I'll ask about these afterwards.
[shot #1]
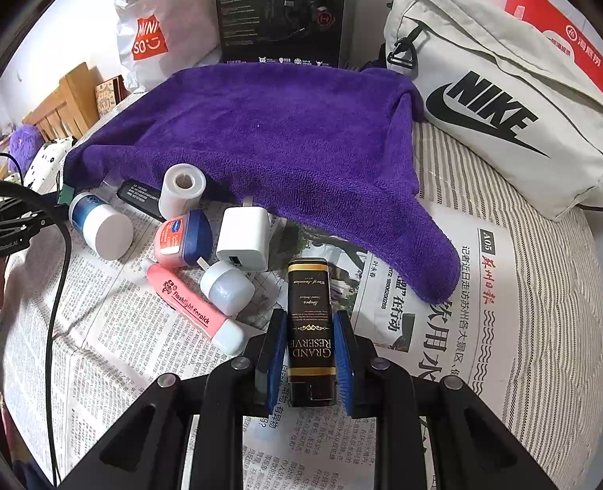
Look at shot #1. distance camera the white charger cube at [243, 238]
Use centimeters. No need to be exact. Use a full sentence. The white charger cube at [243, 238] is at a depth of 12 cm.
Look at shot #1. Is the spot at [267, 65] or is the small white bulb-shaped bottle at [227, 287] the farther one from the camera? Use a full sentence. Checking the spot at [267, 65] against the small white bulb-shaped bottle at [227, 287], the farther from the camera turns out to be the spot at [267, 65].
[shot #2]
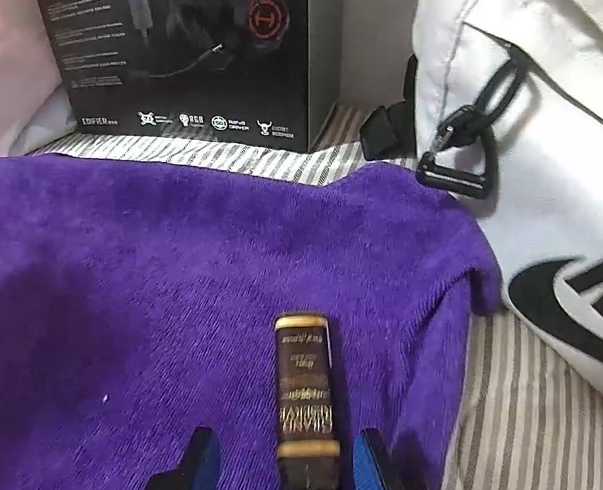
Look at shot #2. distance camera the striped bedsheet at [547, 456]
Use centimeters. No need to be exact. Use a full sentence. The z-distance from the camera to the striped bedsheet at [547, 456] is 14 cm.
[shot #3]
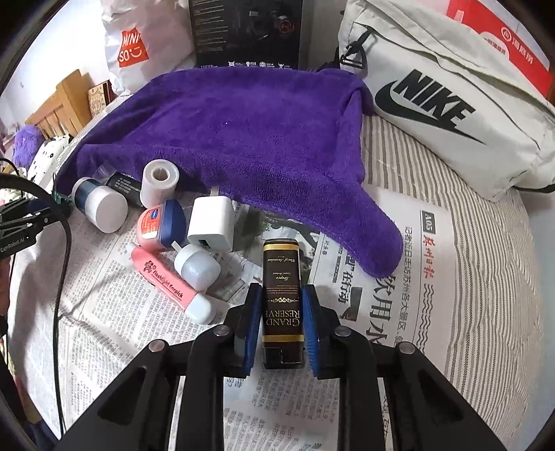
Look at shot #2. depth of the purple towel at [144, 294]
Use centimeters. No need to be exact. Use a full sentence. Relative to the camera, the purple towel at [144, 294] sits at a depth of 20 cm.
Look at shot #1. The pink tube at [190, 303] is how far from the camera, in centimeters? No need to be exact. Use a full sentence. The photo places the pink tube at [190, 303] at a depth of 12 cm.
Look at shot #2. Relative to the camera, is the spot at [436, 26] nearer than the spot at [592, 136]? no
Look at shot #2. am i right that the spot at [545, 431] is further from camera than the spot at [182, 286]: no
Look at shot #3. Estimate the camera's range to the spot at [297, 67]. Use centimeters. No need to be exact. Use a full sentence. Along the camera's viewing axis, the spot at [297, 67] is 29 cm out.
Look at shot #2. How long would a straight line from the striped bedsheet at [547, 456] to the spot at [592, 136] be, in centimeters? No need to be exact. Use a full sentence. The Euclidean distance from the striped bedsheet at [547, 456] to the spot at [592, 136] measures 13 cm.
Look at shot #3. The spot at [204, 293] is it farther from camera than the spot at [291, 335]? yes
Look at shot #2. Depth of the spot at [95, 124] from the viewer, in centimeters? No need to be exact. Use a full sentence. Relative to the camera, the spot at [95, 124] sits at a depth of 32 cm.
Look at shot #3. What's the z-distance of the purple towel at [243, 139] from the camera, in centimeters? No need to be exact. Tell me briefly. The depth of the purple towel at [243, 139] is 19 cm.
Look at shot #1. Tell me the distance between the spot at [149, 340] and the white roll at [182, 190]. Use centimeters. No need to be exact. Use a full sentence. From the spot at [149, 340] to the white roll at [182, 190] it is 9 cm.
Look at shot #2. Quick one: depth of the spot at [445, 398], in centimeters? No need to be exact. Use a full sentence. The range from the camera to the spot at [445, 398] is 13 cm.
